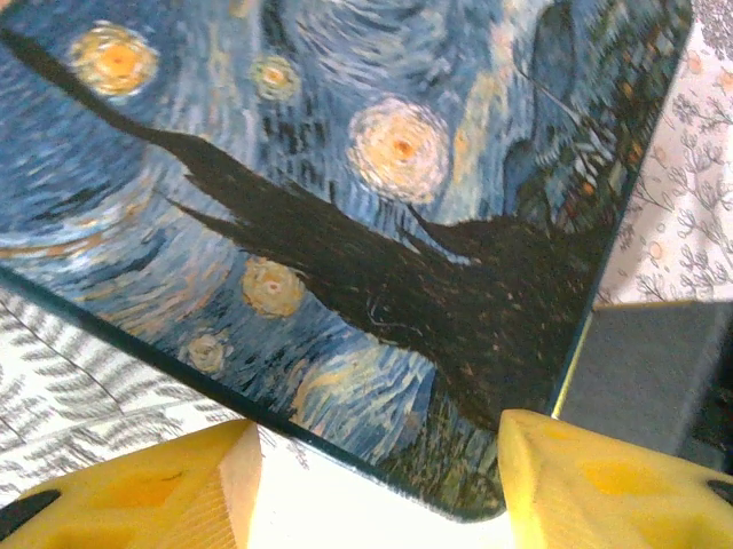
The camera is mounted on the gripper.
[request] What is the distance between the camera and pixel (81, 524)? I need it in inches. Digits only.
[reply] 2
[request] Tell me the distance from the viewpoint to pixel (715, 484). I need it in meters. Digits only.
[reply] 0.06
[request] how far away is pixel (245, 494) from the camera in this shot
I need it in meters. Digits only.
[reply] 0.08
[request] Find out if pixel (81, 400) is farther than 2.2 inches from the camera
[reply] yes
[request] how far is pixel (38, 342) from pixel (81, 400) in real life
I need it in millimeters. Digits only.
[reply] 21
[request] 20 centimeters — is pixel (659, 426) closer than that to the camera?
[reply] yes
